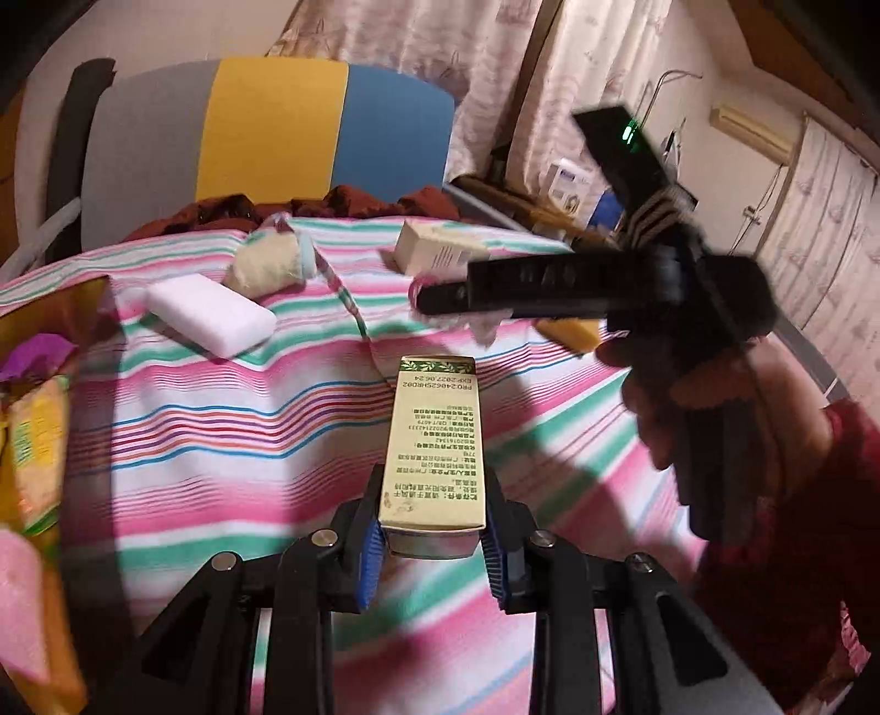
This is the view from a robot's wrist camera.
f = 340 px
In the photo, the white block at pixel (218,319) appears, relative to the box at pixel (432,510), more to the left.
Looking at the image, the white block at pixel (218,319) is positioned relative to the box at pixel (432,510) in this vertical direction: up.
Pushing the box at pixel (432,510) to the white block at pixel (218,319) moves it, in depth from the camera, farther
